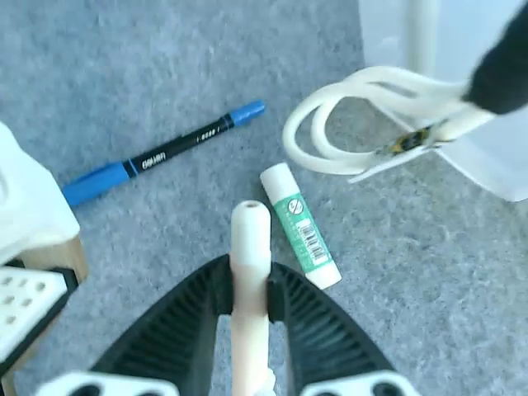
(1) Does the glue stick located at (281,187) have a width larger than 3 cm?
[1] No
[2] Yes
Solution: [1]
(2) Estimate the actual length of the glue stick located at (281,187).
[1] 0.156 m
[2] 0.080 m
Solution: [2]
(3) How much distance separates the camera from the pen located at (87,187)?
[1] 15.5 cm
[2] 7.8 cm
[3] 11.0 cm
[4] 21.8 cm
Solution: [4]
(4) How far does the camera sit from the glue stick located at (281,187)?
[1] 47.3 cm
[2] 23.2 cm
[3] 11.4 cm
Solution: [2]
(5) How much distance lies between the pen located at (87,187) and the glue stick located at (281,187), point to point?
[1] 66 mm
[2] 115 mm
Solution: [2]
